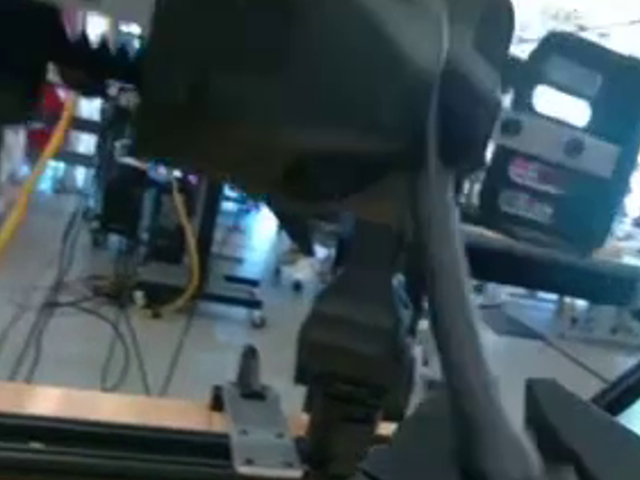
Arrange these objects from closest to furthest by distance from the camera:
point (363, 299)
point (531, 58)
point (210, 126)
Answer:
point (210, 126), point (531, 58), point (363, 299)

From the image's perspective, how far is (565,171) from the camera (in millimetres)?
205

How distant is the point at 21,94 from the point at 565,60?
13.7 centimetres

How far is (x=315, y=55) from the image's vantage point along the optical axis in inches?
5.20

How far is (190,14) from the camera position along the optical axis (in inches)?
5.77

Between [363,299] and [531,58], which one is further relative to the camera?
[363,299]

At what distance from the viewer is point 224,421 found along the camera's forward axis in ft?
2.15

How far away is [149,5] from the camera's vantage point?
0.526ft

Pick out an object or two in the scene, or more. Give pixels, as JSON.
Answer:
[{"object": "cable", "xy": [465, 356]}]

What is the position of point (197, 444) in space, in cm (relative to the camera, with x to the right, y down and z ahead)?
(-9.3, 16.0, 58.6)

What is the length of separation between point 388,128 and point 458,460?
0.194 feet

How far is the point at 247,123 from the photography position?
142mm

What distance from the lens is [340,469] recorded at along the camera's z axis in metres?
0.57

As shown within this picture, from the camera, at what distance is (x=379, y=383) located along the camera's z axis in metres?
0.56

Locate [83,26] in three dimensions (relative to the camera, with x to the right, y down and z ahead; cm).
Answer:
(-5.0, -4.6, 17.1)

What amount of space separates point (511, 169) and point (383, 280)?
35.8 cm

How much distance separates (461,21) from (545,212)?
7.5 centimetres
